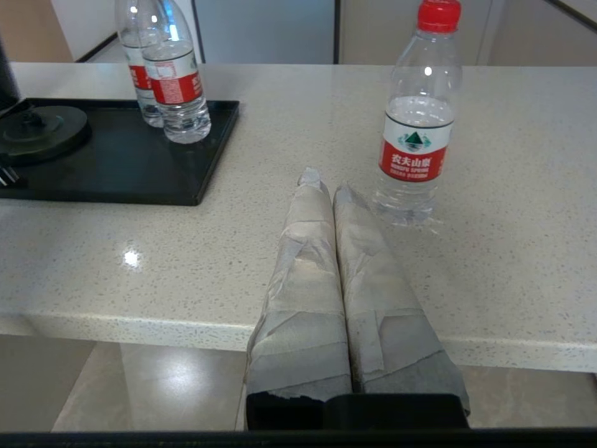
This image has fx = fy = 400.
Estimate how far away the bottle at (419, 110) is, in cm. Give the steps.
Real span ≈ 5.6 cm
Opposite edges: (387, 106), (454, 116)
Span in pixels = √((454 - 387)² + (116 - 106)²) = 68 px
Depth = focal length · real span / span in pixels = 400 · 5.6 / 68 = 32.9 cm
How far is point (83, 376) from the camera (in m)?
1.216
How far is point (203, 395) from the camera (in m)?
1.151
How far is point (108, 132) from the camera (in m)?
0.552
